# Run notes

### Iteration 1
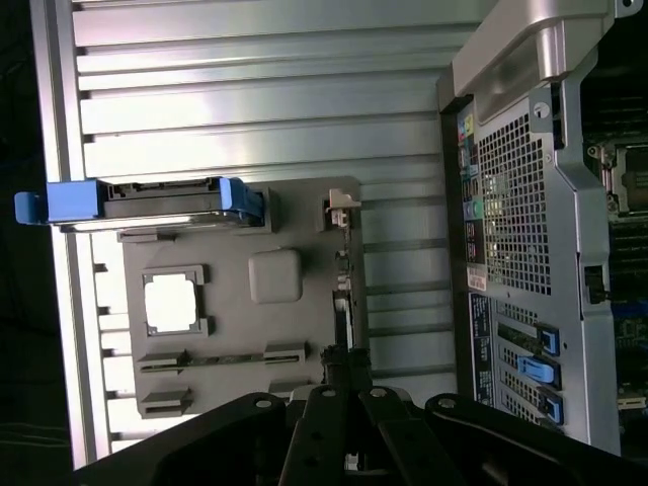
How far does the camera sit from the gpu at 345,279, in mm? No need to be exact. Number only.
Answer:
290
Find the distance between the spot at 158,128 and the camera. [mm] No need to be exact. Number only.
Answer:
365
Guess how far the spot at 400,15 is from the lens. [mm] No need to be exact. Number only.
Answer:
360
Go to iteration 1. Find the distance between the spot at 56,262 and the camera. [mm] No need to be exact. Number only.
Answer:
364

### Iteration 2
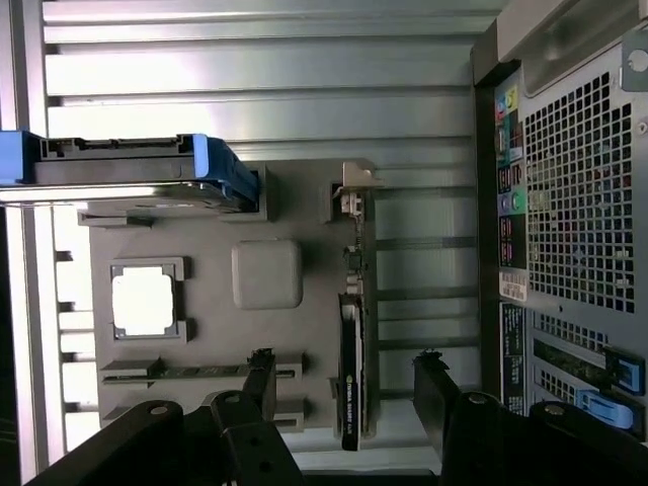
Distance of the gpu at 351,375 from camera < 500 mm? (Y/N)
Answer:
Y

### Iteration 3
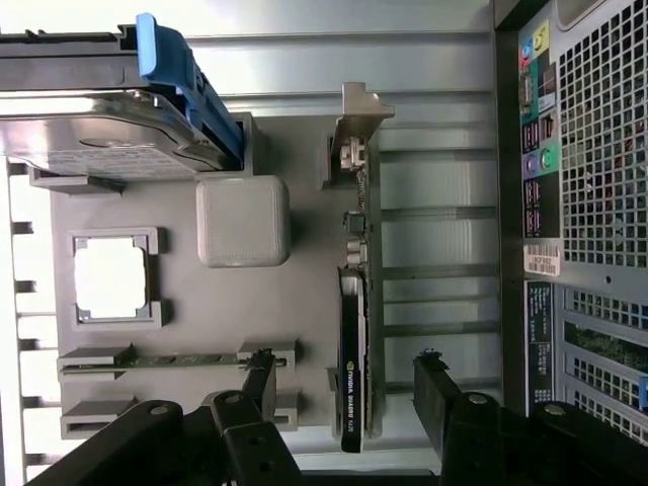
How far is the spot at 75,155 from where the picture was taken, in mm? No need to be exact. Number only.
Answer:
173
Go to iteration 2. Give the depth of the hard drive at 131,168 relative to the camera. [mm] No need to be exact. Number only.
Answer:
153
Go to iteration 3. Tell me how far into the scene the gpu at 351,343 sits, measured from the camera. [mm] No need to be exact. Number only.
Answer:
191
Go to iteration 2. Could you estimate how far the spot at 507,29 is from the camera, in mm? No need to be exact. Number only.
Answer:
242
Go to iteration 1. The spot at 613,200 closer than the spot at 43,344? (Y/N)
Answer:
Y
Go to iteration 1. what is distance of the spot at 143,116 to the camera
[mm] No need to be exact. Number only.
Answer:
364
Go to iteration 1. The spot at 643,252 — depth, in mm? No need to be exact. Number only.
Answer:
352
